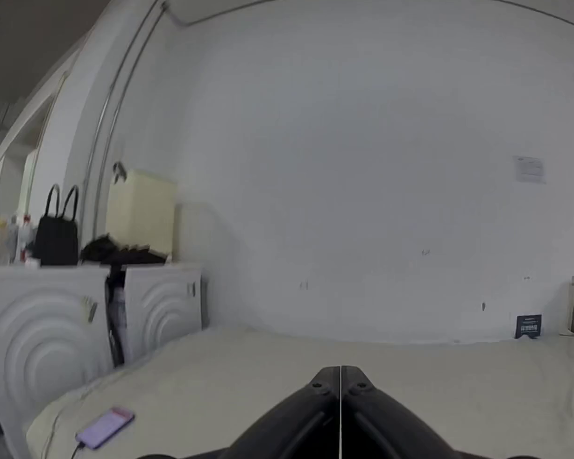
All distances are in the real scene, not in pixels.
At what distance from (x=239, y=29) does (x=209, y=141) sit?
113.6cm

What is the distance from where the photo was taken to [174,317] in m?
1.252

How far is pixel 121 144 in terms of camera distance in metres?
1.812

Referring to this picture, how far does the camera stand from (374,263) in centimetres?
131.5

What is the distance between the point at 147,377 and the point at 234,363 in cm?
32.3

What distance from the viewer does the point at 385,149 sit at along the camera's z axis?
1.371 meters

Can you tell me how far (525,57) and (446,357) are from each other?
2.098 meters

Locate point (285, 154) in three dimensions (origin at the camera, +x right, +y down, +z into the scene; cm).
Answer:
(-2.1, -44.8, 156.7)

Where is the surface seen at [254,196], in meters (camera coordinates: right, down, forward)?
(-0.199, -0.197, 1.598)

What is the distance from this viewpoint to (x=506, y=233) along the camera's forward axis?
1.086 metres

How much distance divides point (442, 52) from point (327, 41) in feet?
2.638

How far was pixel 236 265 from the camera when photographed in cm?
158.6

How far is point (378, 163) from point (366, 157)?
0.245 feet

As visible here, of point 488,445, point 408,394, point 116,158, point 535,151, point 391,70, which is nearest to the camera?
point 488,445

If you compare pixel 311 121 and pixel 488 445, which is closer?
pixel 488 445

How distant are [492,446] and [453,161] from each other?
1.357 m

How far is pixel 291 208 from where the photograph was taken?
1.509 metres

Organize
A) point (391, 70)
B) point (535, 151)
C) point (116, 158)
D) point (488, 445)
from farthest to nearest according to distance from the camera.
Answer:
point (116, 158)
point (391, 70)
point (535, 151)
point (488, 445)

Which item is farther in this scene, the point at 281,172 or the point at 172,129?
the point at 172,129

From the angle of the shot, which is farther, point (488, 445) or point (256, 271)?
point (256, 271)

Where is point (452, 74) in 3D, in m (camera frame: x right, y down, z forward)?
(0.984, -1.035, 1.279)

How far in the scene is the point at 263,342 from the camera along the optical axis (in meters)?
1.129

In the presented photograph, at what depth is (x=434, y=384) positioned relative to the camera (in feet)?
2.113
